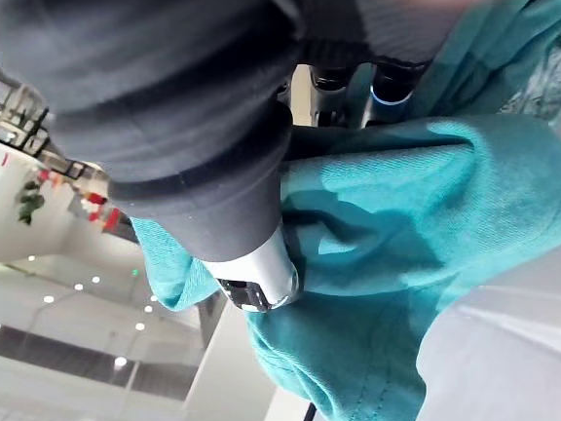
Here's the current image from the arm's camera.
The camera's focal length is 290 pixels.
Q1. For pixel (48, 75) and pixel (232, 287), which is farther from the camera?
A1. Pixel (232, 287).

Q2. Compute the depth of pixel (471, 172) in camera coordinates.
A2. 90 mm.

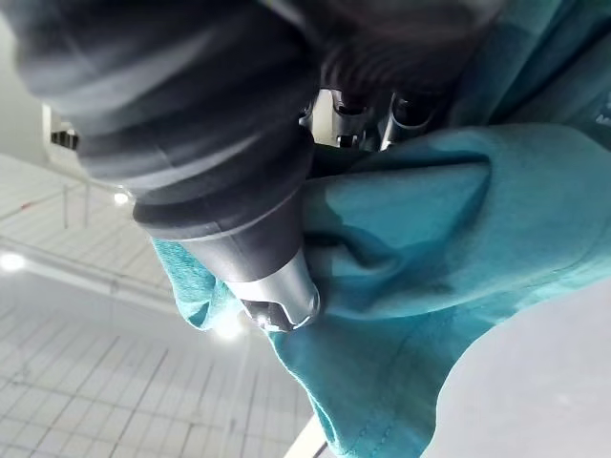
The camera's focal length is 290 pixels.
Q3. For pixel (434, 218) and pixel (432, 343), which is farther from the camera?
A3. Pixel (432, 343).

Q4. Compute the depth of pixel (523, 304) in camera coordinates.
A4. 112 mm.

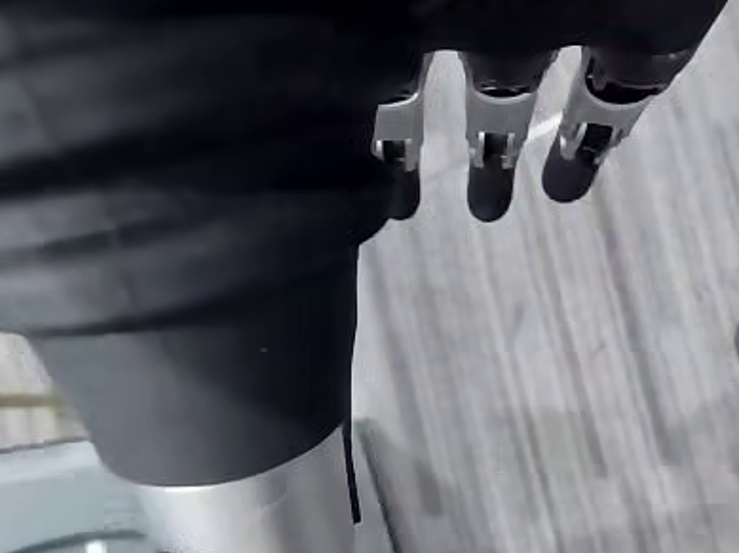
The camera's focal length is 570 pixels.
Q5. For pixel (333, 491) and pixel (388, 135), which is farther from the camera?
A5. Pixel (388, 135).

Q6. Compute the depth of pixel (318, 512) in camera coordinates.
A6. 65 mm.

